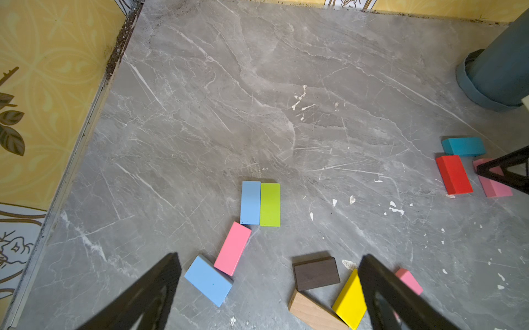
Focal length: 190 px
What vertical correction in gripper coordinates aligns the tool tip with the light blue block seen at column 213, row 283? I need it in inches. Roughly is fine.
6 down
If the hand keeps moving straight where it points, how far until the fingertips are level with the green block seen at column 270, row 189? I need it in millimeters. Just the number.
173
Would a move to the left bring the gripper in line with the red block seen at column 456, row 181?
No.
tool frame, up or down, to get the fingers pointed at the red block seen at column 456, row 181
down
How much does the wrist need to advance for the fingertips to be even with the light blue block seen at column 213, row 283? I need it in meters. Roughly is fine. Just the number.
0.09
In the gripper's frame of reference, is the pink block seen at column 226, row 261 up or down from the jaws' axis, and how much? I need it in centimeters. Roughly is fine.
14 down
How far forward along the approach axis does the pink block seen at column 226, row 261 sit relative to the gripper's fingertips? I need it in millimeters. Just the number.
104
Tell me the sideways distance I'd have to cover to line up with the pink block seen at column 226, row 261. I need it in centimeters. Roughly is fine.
5 left
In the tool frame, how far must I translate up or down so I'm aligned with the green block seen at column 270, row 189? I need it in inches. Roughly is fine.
3 down
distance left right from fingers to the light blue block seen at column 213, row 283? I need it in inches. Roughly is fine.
3 left
